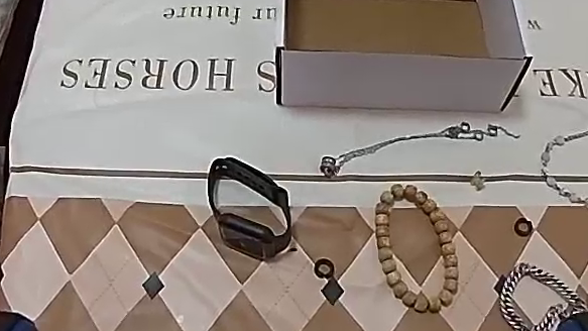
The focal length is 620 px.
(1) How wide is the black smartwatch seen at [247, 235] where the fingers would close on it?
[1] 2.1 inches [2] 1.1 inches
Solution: 1
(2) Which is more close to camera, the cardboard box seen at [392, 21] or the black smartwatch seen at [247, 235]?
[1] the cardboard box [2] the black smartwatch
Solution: 2
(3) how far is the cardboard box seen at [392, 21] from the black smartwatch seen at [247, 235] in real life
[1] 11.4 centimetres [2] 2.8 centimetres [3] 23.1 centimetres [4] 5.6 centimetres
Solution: 3
